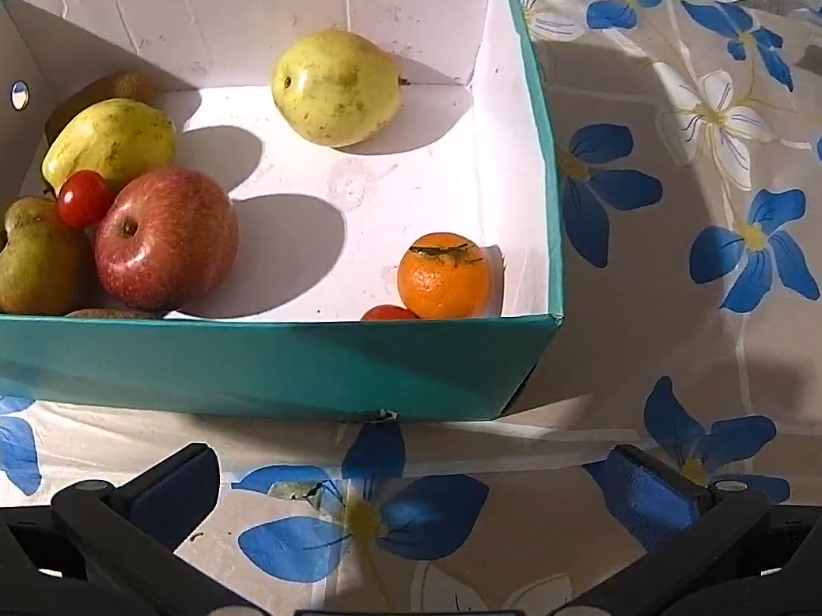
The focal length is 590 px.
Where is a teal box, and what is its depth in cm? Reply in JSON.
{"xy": [212, 358], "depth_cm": 17.8}
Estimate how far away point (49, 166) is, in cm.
24.6
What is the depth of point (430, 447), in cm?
25.0
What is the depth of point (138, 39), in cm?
29.3
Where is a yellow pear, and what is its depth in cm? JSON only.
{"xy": [336, 87], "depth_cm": 27.3}
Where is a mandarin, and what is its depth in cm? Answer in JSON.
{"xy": [445, 275], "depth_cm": 24.6}
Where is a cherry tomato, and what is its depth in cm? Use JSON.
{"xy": [83, 198], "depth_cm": 23.6}
